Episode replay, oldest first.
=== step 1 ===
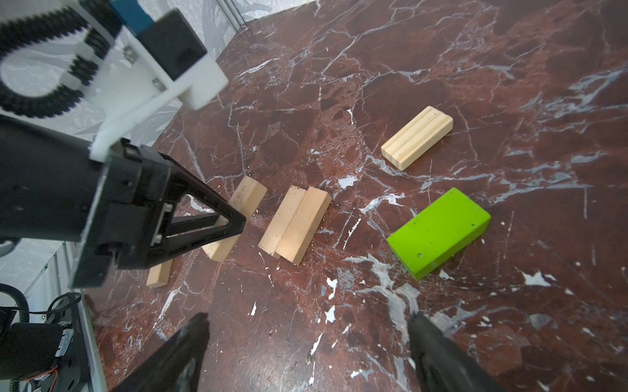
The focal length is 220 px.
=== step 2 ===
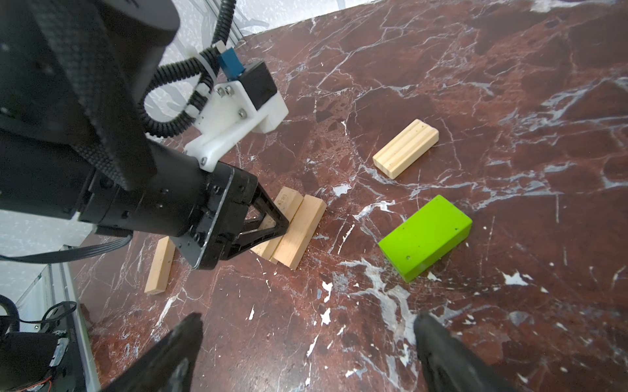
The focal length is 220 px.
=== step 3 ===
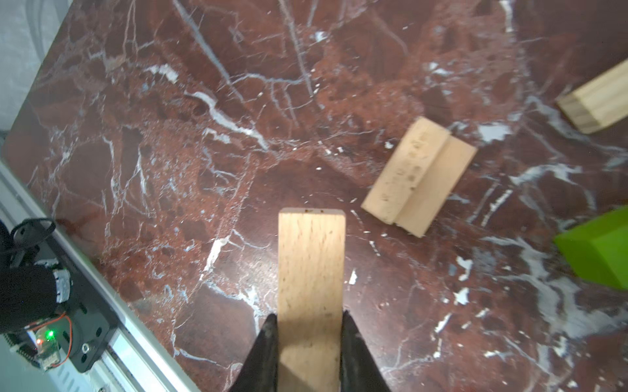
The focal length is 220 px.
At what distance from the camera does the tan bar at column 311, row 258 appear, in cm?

8.2 centimetres, roughly.

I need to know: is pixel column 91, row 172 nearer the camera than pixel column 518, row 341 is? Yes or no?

no

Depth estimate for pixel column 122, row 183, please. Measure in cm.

Depth: 27.2 centimetres.

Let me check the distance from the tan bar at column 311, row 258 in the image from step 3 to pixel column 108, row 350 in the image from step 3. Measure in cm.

My estimate is 32.6 centimetres.

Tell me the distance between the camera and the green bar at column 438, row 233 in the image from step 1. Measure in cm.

Roughly 15.4 centimetres from the viewpoint.

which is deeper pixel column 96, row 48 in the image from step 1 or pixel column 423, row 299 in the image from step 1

Pixel column 423, row 299 in the image from step 1 is the more distant one.

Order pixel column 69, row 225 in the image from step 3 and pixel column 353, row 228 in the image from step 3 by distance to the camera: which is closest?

Pixel column 353, row 228 in the image from step 3, by the look of it.

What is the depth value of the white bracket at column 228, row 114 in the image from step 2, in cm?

The depth is 17.4 centimetres.

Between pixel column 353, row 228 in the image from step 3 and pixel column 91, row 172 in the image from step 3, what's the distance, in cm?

About 33.8 centimetres.

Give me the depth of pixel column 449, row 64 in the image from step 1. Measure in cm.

Roughly 24.7 centimetres from the viewpoint.

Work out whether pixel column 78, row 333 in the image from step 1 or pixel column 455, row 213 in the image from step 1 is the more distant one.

Pixel column 78, row 333 in the image from step 1 is more distant.

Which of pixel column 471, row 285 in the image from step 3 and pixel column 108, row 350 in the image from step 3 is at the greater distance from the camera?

My answer is pixel column 108, row 350 in the image from step 3.

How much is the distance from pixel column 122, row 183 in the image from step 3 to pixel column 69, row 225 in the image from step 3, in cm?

Close to 10.2 centimetres.

